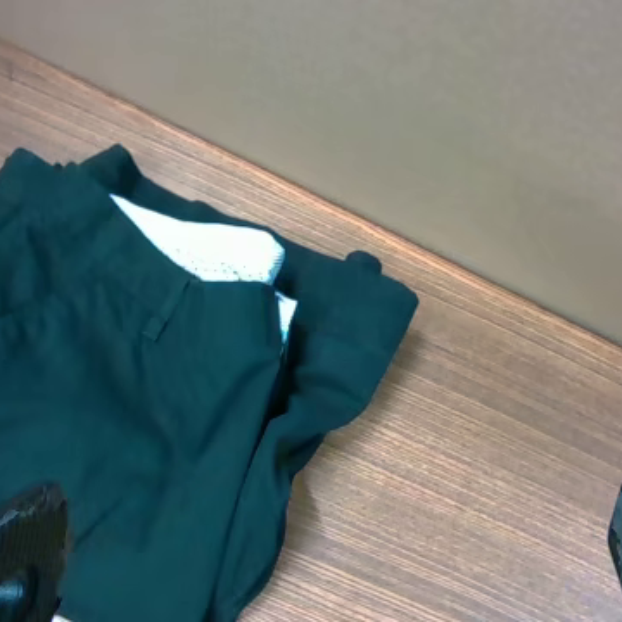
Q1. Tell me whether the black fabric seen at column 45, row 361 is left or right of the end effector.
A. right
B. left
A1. B.

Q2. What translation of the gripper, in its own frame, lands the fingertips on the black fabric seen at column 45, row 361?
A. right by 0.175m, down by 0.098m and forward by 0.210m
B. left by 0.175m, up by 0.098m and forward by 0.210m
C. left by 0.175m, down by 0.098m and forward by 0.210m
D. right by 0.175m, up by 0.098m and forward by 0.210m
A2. C.

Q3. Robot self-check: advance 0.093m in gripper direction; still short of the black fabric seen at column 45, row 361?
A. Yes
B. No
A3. A.

